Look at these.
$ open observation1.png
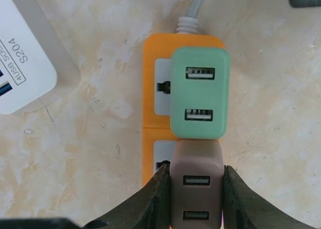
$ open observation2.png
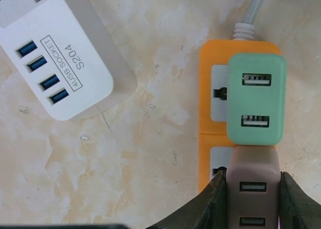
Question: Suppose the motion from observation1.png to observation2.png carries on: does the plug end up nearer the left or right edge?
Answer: right

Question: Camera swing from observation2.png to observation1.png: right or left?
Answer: right

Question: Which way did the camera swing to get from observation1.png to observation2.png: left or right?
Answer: left

